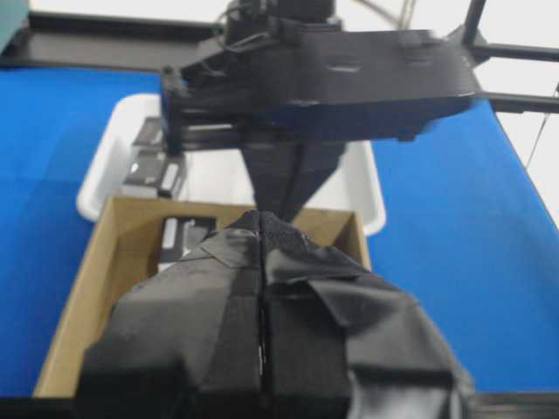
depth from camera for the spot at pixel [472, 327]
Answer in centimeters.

Approx. 44.6 cm

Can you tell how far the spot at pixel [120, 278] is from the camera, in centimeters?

Approx. 45.8 cm

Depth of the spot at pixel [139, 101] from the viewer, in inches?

Approx. 24.0 in

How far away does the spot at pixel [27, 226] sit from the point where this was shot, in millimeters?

Approx. 497 mm

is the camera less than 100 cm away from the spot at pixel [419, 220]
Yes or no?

Yes

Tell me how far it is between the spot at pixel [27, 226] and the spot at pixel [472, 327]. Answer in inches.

Approx. 15.4 in

